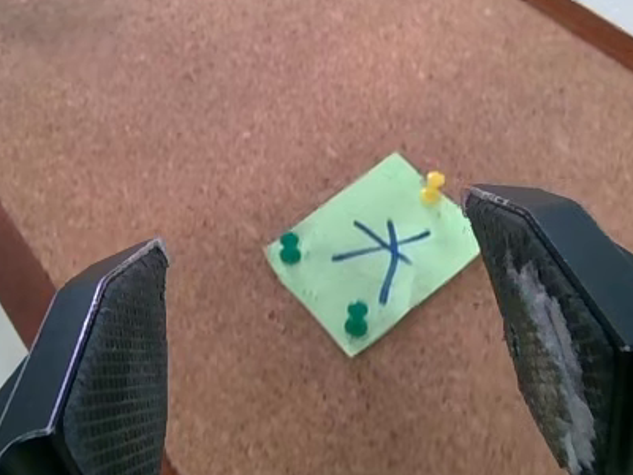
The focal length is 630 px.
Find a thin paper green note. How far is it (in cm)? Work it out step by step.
Location: (379, 247)
Edges: (332, 199), (418, 302)
Size in pixels = sqrt((418 - 332)^2 + (302 - 199)^2) = 134 px
Real size ≈ 5.3 cm
Distance from the camera = focal length * real size / size in pixels = 630 * 5.3 / 134 = 24.9 cm
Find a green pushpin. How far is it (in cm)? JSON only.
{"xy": [356, 326], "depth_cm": 22.2}
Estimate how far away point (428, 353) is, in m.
0.22
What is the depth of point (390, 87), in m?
0.29
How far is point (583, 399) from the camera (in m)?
0.07
